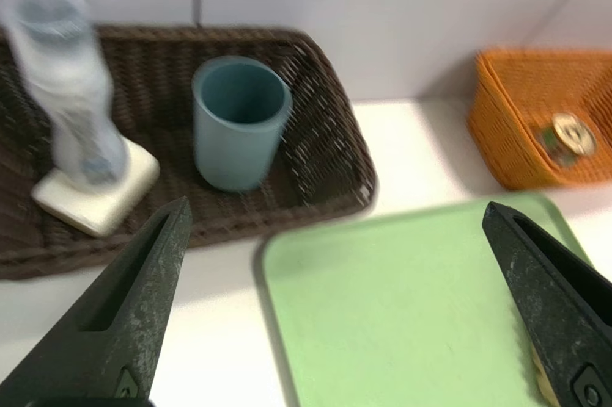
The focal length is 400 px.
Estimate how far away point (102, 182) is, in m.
0.307
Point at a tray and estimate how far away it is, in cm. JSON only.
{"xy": [405, 348], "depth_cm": 36.1}
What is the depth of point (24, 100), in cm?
33.3
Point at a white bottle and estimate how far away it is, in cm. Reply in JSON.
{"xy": [60, 61], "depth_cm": 21.7}
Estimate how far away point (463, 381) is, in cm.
35.9
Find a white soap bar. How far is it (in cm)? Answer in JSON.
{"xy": [93, 212], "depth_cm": 30.7}
